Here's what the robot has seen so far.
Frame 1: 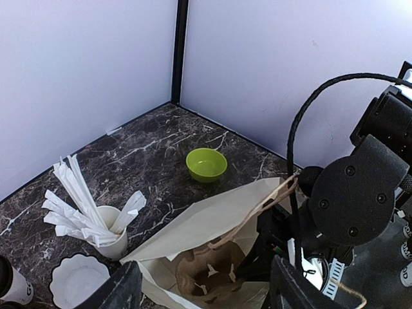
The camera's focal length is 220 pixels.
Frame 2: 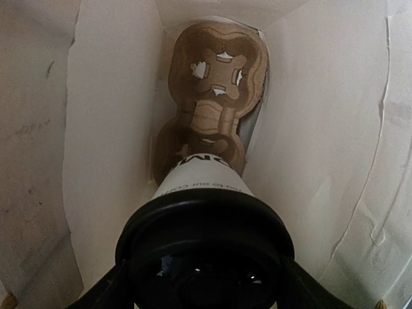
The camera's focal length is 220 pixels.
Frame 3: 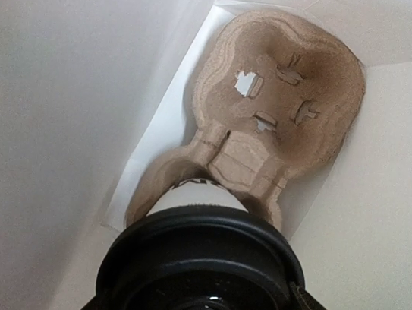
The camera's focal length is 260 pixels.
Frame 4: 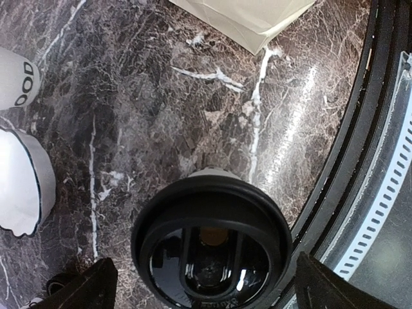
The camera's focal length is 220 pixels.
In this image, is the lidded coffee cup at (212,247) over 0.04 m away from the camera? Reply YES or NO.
YES
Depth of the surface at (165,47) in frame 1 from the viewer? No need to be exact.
0.79 m
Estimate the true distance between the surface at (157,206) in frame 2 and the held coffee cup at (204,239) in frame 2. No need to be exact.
0.02 m
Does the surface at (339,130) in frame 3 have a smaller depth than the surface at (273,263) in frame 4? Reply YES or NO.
NO
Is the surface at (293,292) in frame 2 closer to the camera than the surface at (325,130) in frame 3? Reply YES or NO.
YES
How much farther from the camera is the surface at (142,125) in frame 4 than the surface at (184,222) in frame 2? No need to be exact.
0.14 m
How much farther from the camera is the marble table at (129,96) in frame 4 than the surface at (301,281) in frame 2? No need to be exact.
0.15 m
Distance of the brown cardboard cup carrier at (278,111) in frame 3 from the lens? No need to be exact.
0.21 m
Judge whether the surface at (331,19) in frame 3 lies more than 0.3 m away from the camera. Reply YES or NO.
NO
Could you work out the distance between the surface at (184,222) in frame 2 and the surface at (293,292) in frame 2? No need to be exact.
0.05 m
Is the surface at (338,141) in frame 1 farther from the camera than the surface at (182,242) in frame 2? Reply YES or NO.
YES
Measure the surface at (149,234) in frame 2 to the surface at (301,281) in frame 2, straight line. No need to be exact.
0.06 m
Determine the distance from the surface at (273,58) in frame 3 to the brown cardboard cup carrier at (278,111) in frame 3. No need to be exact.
0.05 m
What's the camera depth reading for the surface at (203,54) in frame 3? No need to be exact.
0.22 m
